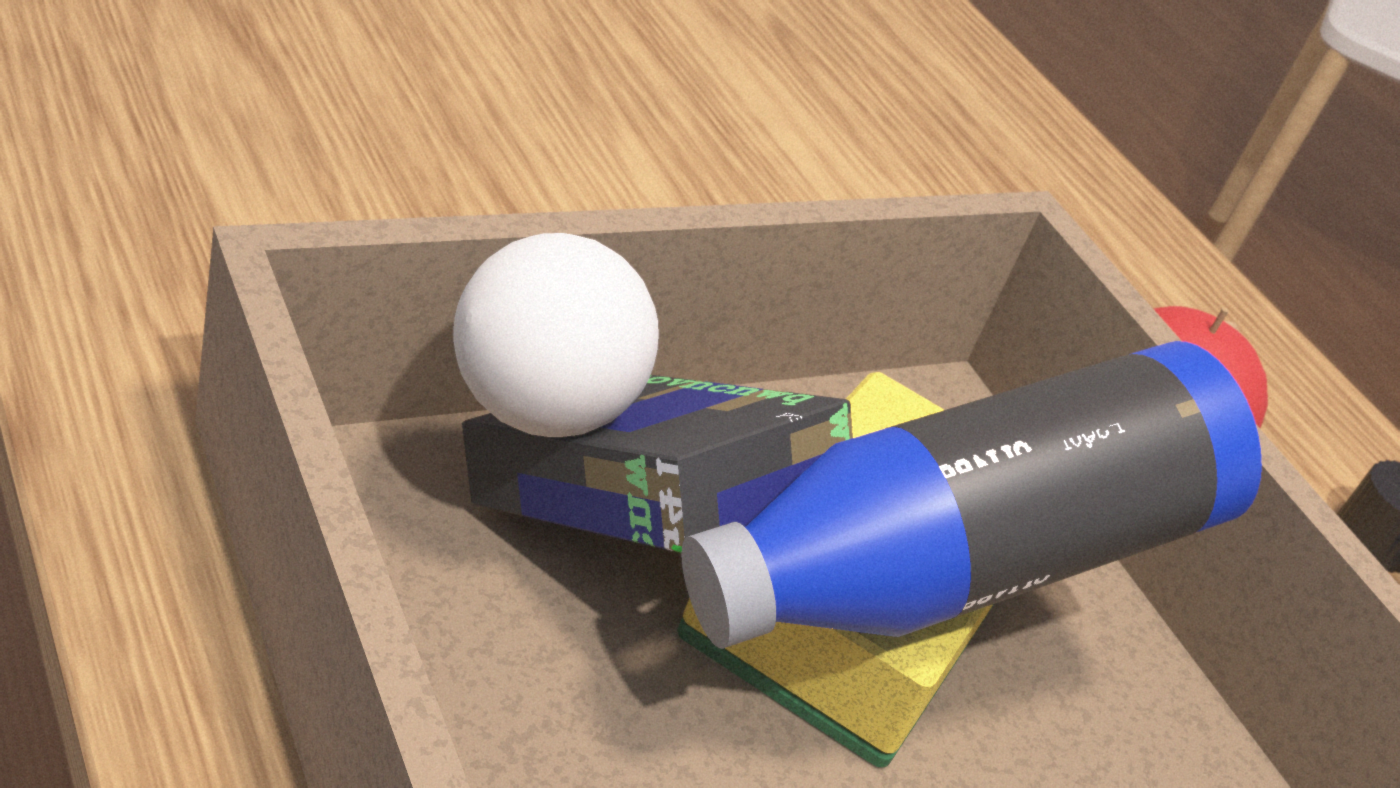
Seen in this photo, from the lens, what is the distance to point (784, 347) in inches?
22.78

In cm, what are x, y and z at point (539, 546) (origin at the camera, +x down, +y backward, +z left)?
(4.7, -49.8, 4.9)

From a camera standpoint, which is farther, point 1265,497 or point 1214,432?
point 1265,497

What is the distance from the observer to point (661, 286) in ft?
1.74

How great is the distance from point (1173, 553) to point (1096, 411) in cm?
12.8

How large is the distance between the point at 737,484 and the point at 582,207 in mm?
231

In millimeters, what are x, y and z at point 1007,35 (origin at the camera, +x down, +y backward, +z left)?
(-579, -2637, -496)

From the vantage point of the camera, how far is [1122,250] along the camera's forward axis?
731 millimetres

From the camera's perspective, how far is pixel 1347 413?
2.231ft

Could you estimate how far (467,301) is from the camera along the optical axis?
0.44 meters

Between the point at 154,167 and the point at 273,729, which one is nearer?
the point at 273,729

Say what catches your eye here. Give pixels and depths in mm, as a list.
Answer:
- box [658,460]: 431 mm
- ball [556,335]: 427 mm

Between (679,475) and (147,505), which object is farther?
(147,505)

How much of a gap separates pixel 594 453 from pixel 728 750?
0.303 feet

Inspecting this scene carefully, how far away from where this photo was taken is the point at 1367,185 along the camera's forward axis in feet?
8.46

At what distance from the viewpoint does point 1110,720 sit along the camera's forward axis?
0.51 m

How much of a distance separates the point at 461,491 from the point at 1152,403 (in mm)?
209

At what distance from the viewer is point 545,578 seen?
48.9cm
